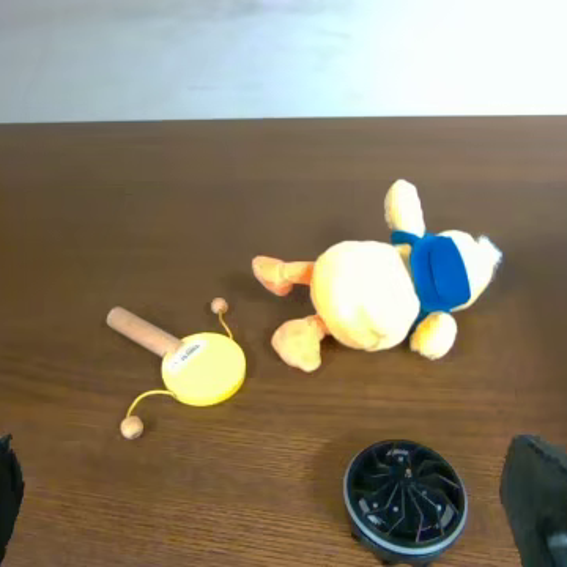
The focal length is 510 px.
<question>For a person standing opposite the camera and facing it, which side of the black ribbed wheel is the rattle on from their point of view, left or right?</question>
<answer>right</answer>
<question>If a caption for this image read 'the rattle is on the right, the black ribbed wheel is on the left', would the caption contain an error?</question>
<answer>yes</answer>
